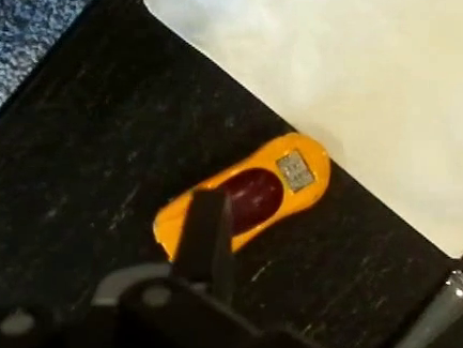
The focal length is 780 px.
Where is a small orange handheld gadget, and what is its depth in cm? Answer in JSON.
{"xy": [275, 182], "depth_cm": 30.2}
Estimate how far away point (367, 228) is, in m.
0.324
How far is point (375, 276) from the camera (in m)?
0.327
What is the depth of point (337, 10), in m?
0.310
